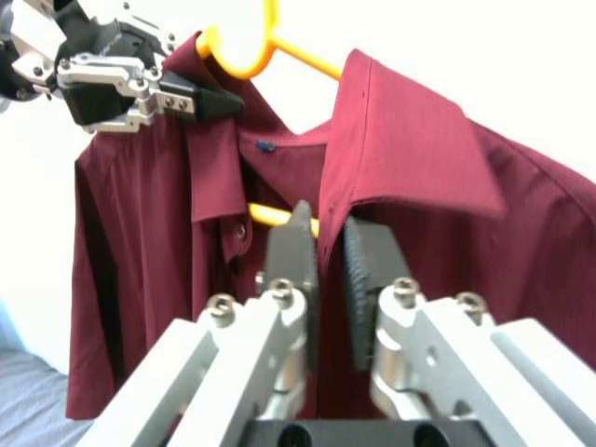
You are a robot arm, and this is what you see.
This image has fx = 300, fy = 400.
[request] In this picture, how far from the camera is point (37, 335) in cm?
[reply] 98.2
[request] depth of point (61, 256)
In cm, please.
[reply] 86.4
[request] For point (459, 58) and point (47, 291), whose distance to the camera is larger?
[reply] point (47, 291)
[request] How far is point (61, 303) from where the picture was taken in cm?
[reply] 90.8
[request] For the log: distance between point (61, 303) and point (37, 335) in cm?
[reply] 18.2
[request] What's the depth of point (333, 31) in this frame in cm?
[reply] 58.8
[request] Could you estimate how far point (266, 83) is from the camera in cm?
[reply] 64.4
